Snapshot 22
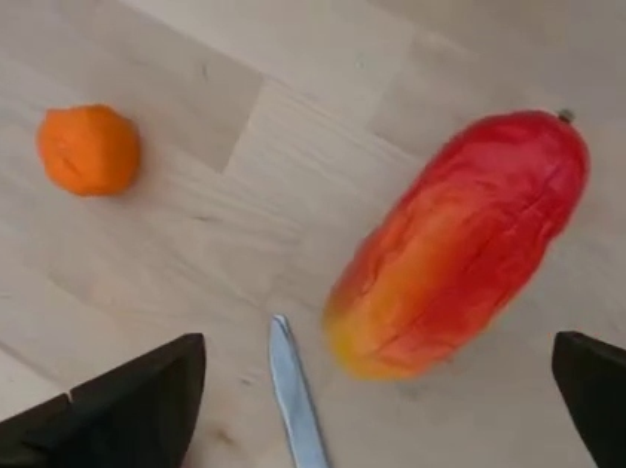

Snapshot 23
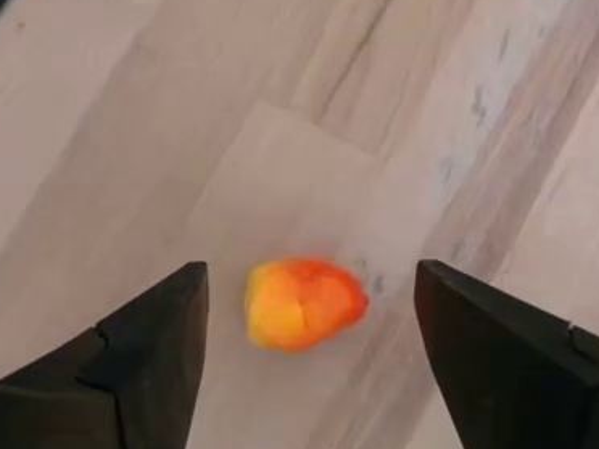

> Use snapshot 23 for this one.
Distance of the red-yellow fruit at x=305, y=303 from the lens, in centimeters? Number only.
13.9
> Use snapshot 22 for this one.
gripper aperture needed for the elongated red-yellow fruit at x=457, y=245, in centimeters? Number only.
4.8
